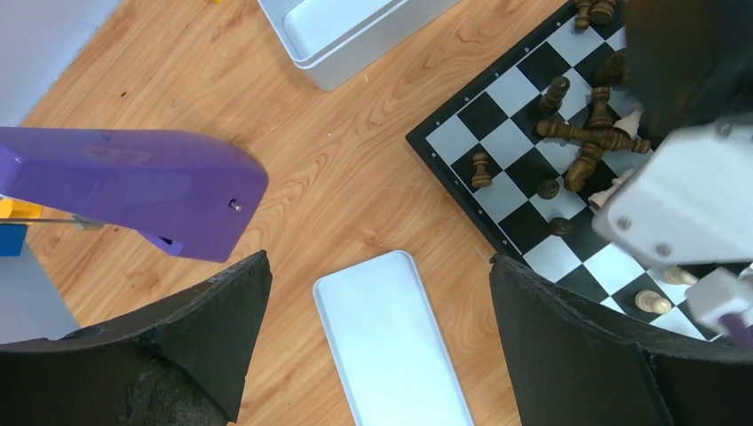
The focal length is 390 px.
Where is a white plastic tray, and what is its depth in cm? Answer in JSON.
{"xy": [400, 385], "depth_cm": 34.3}
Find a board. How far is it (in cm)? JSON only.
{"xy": [485, 122], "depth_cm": 32.6}
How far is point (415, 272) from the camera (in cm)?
34.5
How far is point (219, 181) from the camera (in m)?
0.331
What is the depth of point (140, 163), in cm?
26.8
